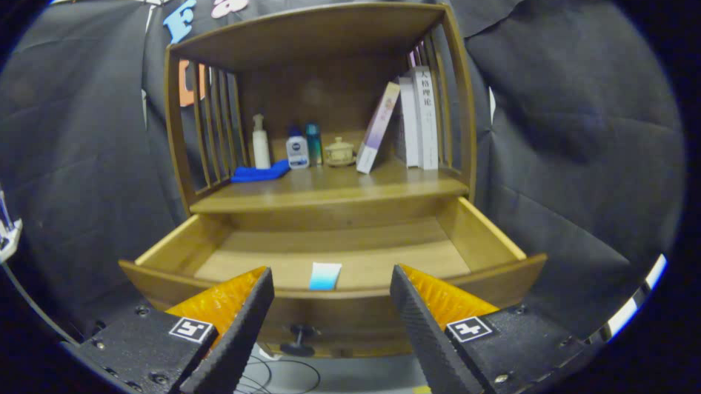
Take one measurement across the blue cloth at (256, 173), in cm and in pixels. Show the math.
Actual size ≈ 16.2 cm
Opposite edges: (230, 178), (289, 168)
Size in pixels = √((289 - 230)² + (178 - 168)²) = 60 px
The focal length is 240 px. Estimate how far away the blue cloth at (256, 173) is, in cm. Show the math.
Depth = focal length · actual size / size in pixels = 240 · 16.2 / 60 = 64.8 cm
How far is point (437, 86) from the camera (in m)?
0.458
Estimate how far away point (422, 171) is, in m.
0.511
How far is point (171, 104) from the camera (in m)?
0.367
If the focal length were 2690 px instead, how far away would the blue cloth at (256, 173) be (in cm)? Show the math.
Depth = focal length · actual size / size in pixels = 2690 · 16.2 / 60 = 726.3 cm
